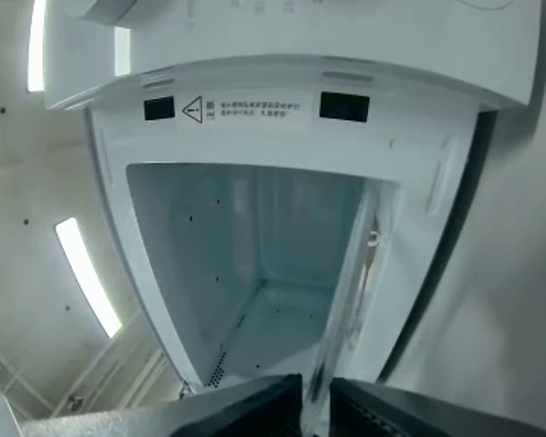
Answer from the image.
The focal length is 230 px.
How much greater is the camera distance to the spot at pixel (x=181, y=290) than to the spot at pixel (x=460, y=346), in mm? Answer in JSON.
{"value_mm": 133}

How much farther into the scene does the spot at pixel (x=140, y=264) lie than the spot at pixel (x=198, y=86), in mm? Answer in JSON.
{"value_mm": 64}

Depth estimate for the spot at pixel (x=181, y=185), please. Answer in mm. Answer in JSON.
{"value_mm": 229}

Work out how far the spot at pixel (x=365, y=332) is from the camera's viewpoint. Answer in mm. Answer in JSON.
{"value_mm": 143}

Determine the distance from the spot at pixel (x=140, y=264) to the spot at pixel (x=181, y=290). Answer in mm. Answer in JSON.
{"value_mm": 60}

